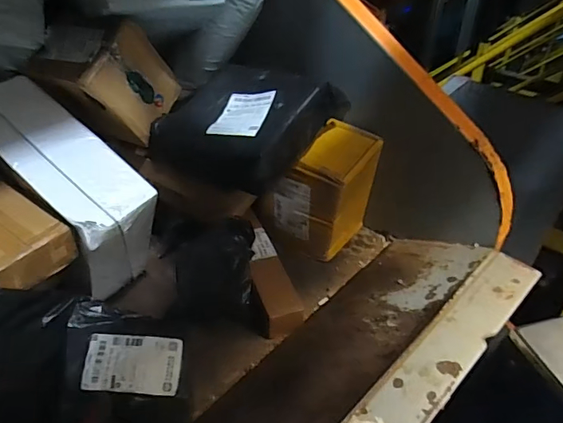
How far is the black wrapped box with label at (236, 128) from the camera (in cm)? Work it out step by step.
Edge pixels: (149, 152), (348, 102)
Physical span ≈ 34.2 cm
Span in the image = √((348 - 149)² + (152 - 102)²) = 205 px
Focal length ≈ 460 px
Depth = focal length · physical span / span in the image = 460 · 34.2 / 205 = 76.7 cm
